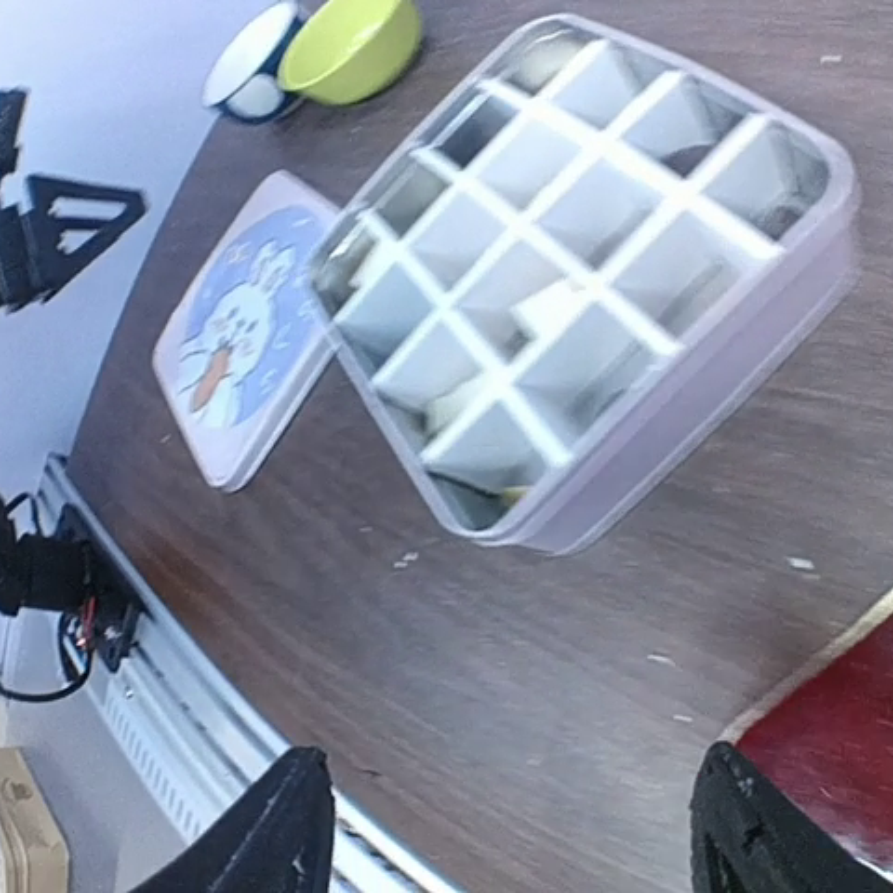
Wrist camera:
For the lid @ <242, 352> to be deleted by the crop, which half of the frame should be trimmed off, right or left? left
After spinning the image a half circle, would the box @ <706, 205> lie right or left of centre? left
